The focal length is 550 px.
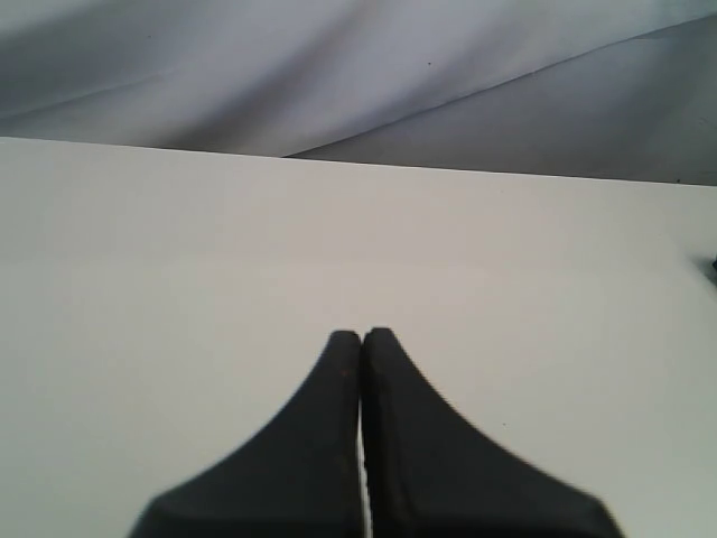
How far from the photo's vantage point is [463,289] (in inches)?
18.83

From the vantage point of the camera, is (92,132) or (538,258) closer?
(538,258)

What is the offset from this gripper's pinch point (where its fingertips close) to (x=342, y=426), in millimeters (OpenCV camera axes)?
(-4, -6, -42)

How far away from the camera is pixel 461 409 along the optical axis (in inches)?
14.32

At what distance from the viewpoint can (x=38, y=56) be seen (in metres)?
0.88

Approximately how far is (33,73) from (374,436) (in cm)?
100.9

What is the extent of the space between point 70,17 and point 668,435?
93.0 cm

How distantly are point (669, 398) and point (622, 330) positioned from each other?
0.07 metres

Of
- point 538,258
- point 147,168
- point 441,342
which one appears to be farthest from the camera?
point 147,168

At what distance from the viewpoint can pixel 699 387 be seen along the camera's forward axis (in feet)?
1.32

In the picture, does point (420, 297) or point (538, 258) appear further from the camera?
point (538, 258)

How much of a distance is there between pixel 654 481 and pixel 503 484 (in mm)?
335

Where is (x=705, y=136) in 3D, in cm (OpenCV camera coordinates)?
(61.6, -19.1, 98.4)

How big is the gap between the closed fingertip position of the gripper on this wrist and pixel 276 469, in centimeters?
5.6

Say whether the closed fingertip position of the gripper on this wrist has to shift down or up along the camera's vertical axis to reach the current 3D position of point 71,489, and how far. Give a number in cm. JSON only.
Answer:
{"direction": "down", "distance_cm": 9.8}

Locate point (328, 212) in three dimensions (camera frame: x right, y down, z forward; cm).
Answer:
(-2.9, -3.3, 57.6)

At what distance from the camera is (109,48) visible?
2.879 ft

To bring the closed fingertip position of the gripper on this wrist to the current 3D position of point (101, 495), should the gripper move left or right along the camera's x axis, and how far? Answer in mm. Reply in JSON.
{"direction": "left", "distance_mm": 136}

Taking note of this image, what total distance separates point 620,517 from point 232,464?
0.32 meters

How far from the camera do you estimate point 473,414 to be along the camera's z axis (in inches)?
14.25

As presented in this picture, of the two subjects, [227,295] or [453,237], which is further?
[453,237]

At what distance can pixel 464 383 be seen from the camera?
1.258 feet

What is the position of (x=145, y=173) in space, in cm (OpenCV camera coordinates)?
(-23.3, -7.8, 61.2)

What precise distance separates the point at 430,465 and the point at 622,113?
40.62 inches

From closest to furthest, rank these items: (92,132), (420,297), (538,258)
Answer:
(420,297)
(538,258)
(92,132)

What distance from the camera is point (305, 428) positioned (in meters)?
0.08

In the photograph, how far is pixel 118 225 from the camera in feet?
1.69
